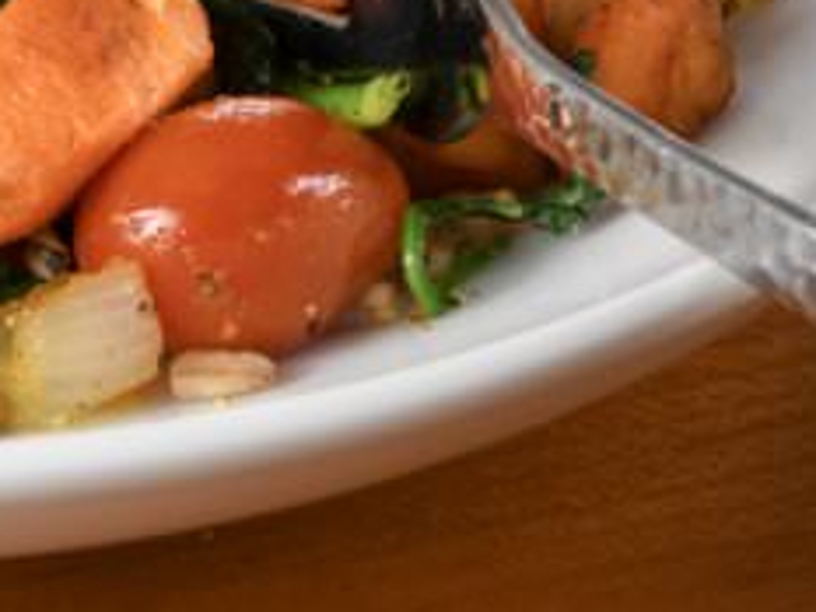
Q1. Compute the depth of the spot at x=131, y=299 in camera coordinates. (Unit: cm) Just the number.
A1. 40.7

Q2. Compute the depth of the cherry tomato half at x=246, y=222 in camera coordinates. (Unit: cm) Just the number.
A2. 41.1

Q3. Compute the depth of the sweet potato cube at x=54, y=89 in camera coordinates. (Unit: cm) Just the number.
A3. 41.6

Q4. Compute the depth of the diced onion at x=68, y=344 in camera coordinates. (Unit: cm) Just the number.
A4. 40.5

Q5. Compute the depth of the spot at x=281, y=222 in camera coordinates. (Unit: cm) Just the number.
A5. 41.1

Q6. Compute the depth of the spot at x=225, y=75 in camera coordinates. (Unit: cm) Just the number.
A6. 43.7

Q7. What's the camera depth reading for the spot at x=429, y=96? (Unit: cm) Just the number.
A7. 42.3

